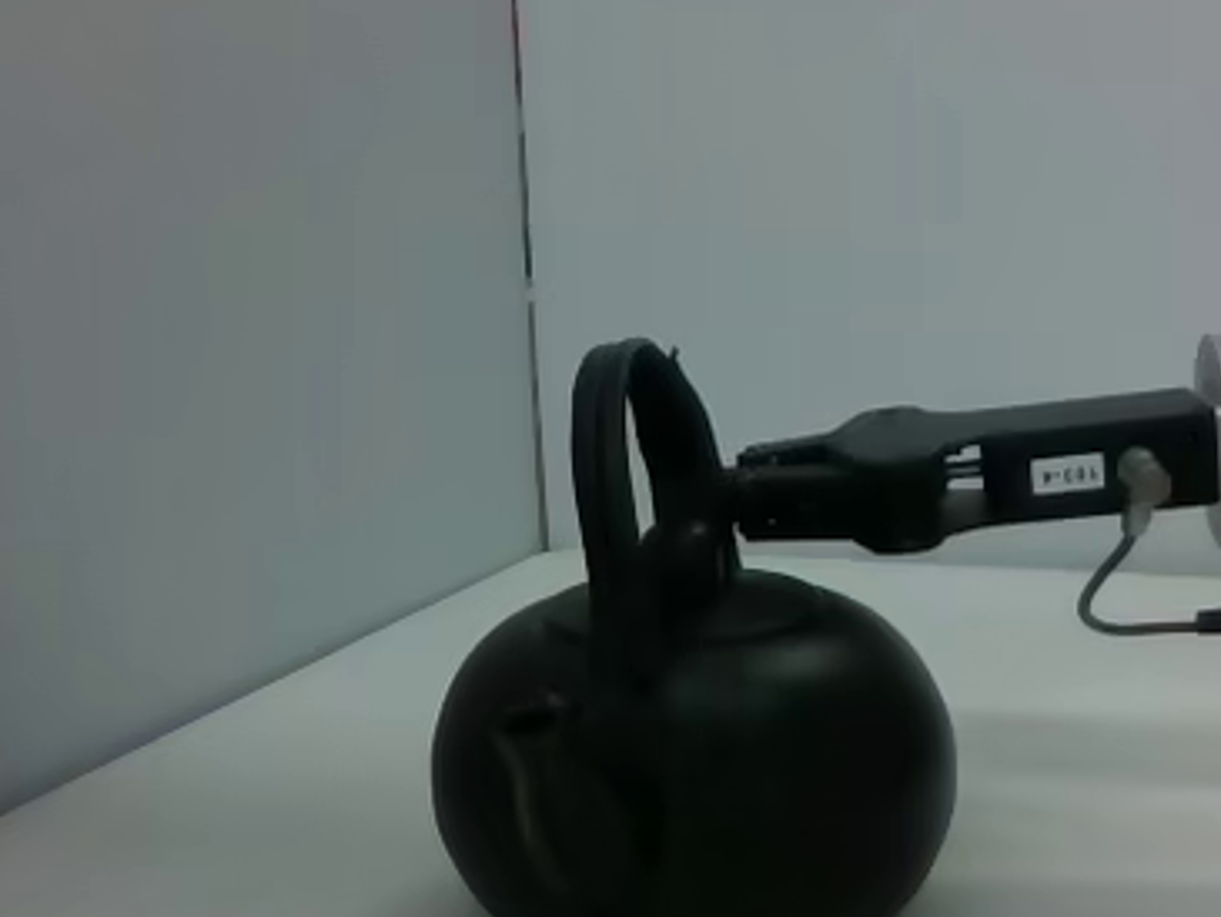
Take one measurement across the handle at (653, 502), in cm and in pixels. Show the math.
Physical size ≈ 7.1 cm
Endpoints: (633, 339), (669, 628)
Size in pixels = √((669 − 633)² + (628 − 339)²) = 291 px
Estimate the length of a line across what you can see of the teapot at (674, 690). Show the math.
Physical size ≈ 11.1 cm
Endpoints: (457, 869), (806, 583)
Size in pixels = √((806 − 457)² + (869 − 583)²) = 451 px
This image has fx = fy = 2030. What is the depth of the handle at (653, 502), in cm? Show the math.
Depth = focal length × physical size ÷ size in pixels = 2030 × 7.1 ÷ 291 = 49.5 cm
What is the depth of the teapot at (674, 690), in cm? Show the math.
Depth = focal length × physical size ÷ size in pixels = 2030 × 11.1 ÷ 451 = 50.0 cm
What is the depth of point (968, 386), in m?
0.880
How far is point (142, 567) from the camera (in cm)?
73.3
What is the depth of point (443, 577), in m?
0.914
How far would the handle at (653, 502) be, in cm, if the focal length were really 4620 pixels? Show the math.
Depth = focal length × physical size ÷ size in pixels = 4620 × 7.1 ÷ 291 = 112.7 cm
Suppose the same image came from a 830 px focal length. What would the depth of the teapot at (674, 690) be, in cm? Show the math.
Depth = focal length × physical size ÷ size in pixels = 830 × 11.1 ÷ 451 = 20.4 cm
